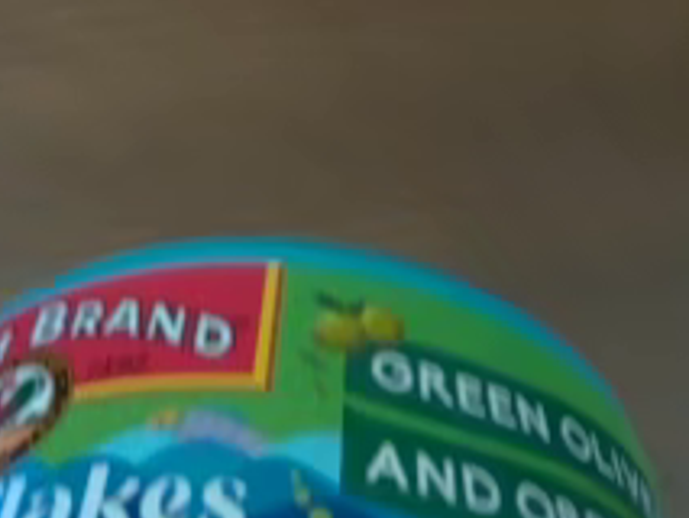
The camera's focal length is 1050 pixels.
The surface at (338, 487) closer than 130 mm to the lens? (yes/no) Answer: Yes.
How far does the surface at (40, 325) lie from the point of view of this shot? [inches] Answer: The depth is 3.3 in.
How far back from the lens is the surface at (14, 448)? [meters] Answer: Its depth is about 0.072 m.
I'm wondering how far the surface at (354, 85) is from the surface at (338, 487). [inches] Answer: I get 6.9 in.
